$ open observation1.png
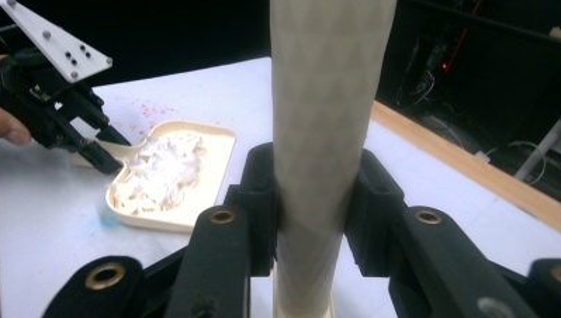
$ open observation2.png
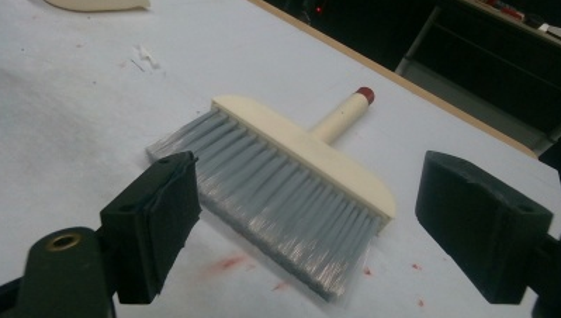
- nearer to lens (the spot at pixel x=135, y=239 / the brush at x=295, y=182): the spot at pixel x=135, y=239
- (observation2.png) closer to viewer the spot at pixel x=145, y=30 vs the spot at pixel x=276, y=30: the spot at pixel x=145, y=30
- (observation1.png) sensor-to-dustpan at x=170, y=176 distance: 13.1 inches
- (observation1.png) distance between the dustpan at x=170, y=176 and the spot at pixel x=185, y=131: 4.2 inches
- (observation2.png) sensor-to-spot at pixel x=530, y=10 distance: 52.9 inches
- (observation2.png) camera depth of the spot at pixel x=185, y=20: 15.2 inches
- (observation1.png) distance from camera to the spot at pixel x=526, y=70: 55.7 inches
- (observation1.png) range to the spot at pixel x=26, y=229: 11.3 inches
